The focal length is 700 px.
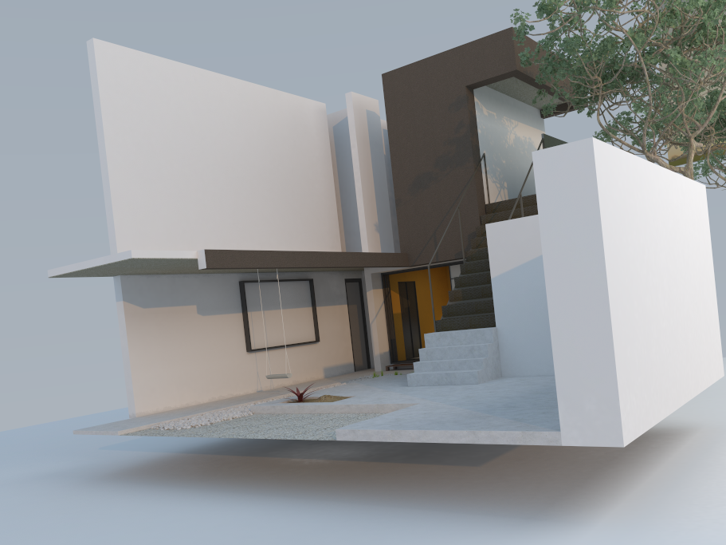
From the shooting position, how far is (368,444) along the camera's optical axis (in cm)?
1002

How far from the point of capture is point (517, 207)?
498 inches

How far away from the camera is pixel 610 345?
534cm

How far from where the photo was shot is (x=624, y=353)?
5.52 metres

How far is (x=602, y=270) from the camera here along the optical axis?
538 cm

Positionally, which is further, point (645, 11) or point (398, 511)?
point (645, 11)

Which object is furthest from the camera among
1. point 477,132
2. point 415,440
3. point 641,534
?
point 477,132

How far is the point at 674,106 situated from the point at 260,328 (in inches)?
400

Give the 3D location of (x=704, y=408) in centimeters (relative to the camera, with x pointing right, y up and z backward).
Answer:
(496, -196, -1013)

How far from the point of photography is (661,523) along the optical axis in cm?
534

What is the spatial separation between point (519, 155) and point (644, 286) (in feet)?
28.9

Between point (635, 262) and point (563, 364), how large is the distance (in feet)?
3.87

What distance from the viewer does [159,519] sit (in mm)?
7011

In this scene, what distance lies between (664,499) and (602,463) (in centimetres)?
151

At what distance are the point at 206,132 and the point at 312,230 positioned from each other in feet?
10.1

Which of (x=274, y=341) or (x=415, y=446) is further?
(x=274, y=341)

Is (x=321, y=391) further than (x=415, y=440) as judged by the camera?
Yes

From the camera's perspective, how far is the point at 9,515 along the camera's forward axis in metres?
7.93

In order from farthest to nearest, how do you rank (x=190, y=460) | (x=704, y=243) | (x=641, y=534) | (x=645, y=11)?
(x=190, y=460)
(x=645, y=11)
(x=704, y=243)
(x=641, y=534)

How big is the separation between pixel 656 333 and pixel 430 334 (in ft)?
15.5

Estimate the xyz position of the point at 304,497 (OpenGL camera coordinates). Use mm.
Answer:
(-628, -2388, -7317)

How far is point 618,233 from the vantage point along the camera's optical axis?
5724mm

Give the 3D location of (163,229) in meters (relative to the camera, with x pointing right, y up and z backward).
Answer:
(-3.25, 0.70, -11.53)
